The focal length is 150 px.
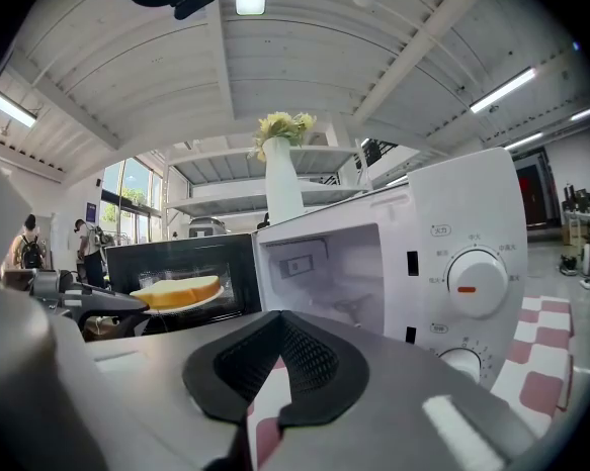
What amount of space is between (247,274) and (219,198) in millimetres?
1025

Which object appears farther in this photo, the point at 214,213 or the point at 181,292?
the point at 214,213

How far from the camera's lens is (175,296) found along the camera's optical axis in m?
0.170

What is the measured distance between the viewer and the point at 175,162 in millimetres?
1085

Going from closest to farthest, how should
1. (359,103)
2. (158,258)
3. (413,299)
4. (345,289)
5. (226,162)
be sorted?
1. (413,299)
2. (158,258)
3. (345,289)
4. (226,162)
5. (359,103)

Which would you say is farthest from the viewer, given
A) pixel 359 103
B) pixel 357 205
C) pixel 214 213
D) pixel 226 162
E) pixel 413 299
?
pixel 359 103

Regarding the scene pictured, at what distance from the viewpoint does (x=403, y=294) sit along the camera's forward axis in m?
0.130

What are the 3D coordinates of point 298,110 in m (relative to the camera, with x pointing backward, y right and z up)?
(-1.875, 0.072, 1.834)

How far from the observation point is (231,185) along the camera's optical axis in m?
1.751

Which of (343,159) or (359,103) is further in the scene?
(359,103)

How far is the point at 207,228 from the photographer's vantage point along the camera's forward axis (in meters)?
1.205

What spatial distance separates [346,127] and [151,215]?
5.457 metres

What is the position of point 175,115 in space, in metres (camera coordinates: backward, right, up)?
(-1.421, -1.630, 1.693)

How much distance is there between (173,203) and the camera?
3.458 ft

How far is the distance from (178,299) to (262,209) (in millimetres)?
1649

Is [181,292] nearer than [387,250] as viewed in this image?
No

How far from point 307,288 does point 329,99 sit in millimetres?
2500

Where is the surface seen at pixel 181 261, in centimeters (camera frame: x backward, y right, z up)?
(-28.4, -25.0, -5.8)

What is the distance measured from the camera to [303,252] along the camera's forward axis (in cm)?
48.1

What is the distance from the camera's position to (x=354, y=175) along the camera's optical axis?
1839mm

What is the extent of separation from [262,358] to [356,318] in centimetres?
23.7

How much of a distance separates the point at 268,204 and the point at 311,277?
10.70 inches

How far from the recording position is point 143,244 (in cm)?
23.4
